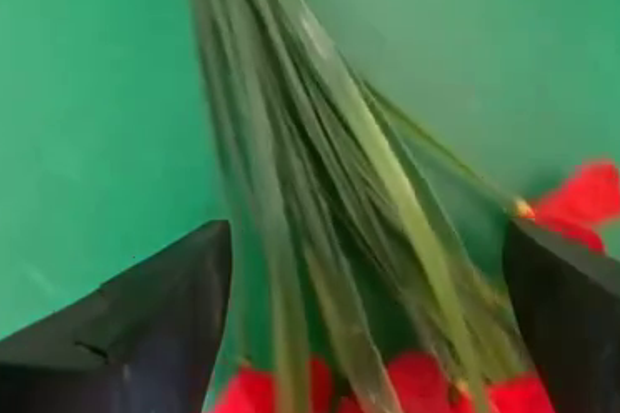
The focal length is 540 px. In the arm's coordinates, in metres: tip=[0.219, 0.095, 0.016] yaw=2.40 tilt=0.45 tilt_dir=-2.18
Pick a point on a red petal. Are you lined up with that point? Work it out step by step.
Red petal: at (585, 202)
Where the gripper would land: (368, 244)
Error right in the image ≈ 0.048 m
Error up in the image ≈ 0.009 m
Image right, in the arm's axes = (cos(yaw), sin(yaw)) = (cos(2.40), sin(2.40)) = (-0.737, 0.675)
Image up, in the arm's axes = (-sin(yaw), cos(yaw)) = (-0.675, -0.737)
Move = error right × image right + error up × image up = 0.048 × (-0.737, 0.675) + 0.009 × (-0.675, -0.737) = (-0.041, 0.026) m
Goal = tip + move = (0.219, 0.095) + (-0.041, 0.026) = (0.178, 0.121) m
Length of the move = √((-0.041)² + 0.026²) = 0.049 m
Lined up (within 0.02 m)? 0.049 ≥ 0.02, so no
